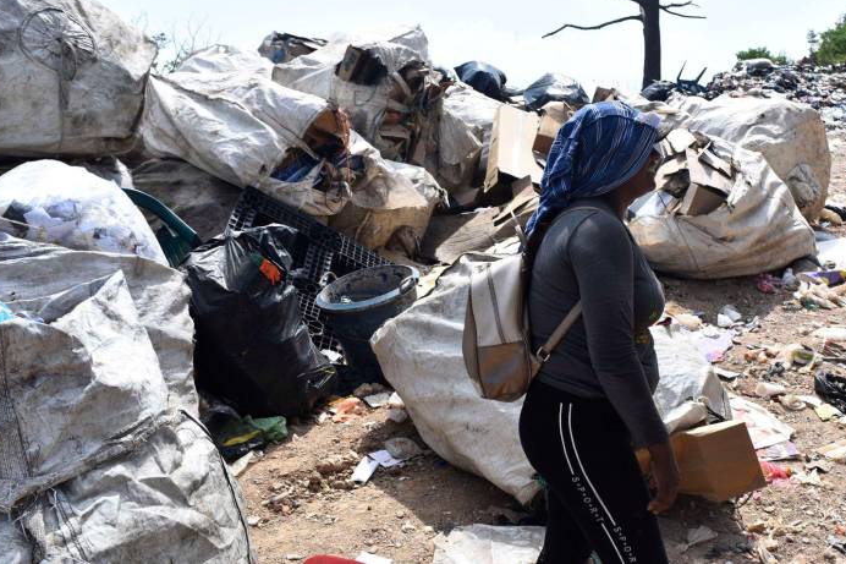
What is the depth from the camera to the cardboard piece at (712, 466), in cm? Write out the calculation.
Edges: (678, 488), (763, 470)
True size across the view: about 26.4 cm
Apparent size = sqrt((763 - 678)^2 + (488 - 470)^2) = 87 px
Focal length: about 830 px
Depth = focal length * true size / apparent size = 830 * 26.4 / 87 = 251.9 cm
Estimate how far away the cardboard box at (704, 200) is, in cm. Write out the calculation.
Edges: (681, 201), (725, 201)
True size across the view: about 23.6 cm
Apparent size = 725 - 681 = 44 px
Depth = focal length * true size / apparent size = 830 * 23.6 / 44 = 445.2 cm
